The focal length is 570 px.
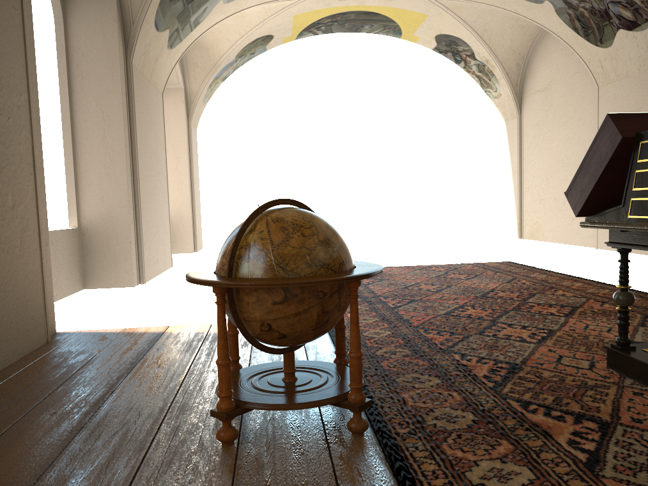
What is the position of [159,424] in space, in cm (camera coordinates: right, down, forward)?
(-107, 119, 367)

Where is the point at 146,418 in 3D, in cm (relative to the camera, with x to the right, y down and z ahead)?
(-119, 118, 379)

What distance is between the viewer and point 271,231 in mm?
3370

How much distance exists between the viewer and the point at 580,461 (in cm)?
290

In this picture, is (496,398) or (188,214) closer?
(496,398)

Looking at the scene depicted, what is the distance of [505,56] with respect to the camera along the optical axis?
18.5m

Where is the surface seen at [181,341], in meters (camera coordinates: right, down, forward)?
(-1.52, 1.05, 6.02)

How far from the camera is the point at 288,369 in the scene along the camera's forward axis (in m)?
3.72

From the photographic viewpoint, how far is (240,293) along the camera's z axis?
3.34 meters

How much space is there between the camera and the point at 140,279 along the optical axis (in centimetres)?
1090

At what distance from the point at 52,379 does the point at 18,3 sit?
153 inches

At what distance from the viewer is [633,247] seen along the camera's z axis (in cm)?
412

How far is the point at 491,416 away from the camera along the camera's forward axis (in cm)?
355

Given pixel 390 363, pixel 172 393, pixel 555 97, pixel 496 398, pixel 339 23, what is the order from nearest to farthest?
pixel 496 398, pixel 172 393, pixel 390 363, pixel 555 97, pixel 339 23

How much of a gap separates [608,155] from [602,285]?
5.30 metres

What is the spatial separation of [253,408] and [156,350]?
8.76ft

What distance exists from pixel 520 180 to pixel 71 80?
1472 cm

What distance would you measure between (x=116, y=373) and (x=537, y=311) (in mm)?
4814

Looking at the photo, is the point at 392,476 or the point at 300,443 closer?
the point at 392,476

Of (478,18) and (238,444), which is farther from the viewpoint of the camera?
(478,18)

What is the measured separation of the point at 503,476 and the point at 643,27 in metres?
12.8

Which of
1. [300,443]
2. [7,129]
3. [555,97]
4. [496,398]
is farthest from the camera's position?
[555,97]

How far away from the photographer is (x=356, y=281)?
3.32 meters
